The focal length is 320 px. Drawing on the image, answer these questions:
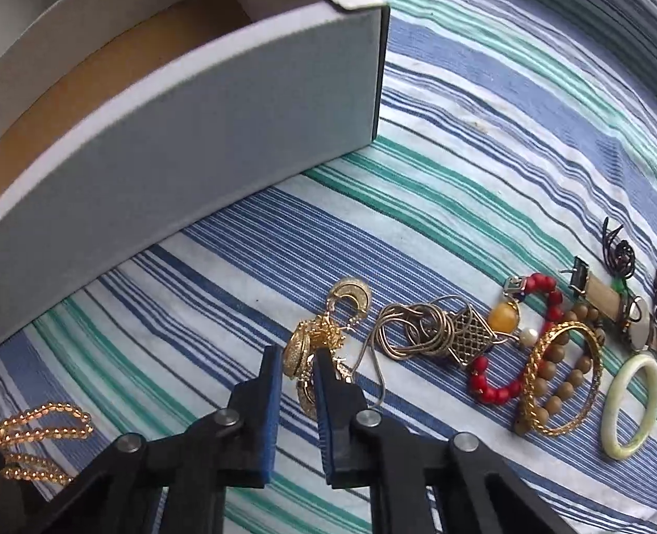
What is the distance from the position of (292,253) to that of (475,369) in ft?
0.377

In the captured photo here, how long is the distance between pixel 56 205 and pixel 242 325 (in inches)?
4.41

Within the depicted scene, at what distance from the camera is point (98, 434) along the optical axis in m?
0.149

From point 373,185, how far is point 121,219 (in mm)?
139

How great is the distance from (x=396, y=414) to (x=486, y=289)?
82 mm

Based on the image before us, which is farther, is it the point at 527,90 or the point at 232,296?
the point at 527,90

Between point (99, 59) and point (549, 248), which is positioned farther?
point (99, 59)

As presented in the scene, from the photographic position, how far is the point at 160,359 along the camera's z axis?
16.0 centimetres

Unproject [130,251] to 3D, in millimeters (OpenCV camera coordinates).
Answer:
(-119, -10, 166)

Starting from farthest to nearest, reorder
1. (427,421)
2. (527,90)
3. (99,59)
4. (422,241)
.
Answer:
(99,59) > (527,90) > (422,241) > (427,421)

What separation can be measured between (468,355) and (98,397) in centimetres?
22.3

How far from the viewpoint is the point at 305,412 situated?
5.57 inches

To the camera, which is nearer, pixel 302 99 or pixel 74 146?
pixel 74 146

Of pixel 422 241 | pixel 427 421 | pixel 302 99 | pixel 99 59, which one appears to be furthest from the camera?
pixel 99 59

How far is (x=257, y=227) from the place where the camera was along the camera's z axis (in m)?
0.174

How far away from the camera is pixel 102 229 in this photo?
133 millimetres

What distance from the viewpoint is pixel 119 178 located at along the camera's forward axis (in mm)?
110

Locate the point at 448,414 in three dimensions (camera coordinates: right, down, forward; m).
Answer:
(0.065, 0.077, 0.147)

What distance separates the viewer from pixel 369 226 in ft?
0.564

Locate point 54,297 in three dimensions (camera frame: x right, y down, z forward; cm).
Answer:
(-18.7, 2.1, 15.9)

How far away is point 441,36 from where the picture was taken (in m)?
0.207

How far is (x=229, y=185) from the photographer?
0.160 m

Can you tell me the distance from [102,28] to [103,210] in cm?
30.5
